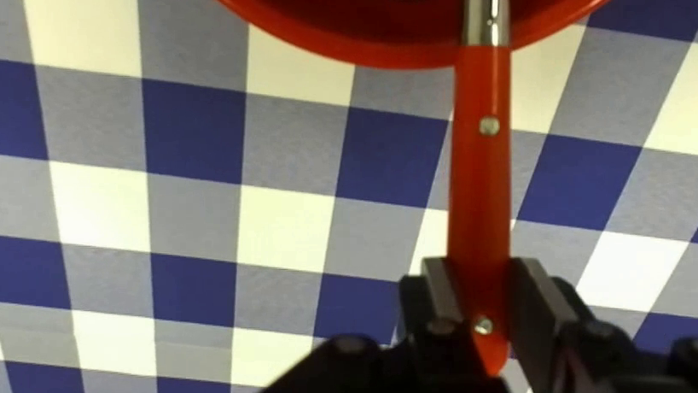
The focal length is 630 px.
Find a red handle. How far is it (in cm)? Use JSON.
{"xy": [479, 223], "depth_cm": 16.0}
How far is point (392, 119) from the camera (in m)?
0.251
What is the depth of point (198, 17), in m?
0.229
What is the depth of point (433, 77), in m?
0.241
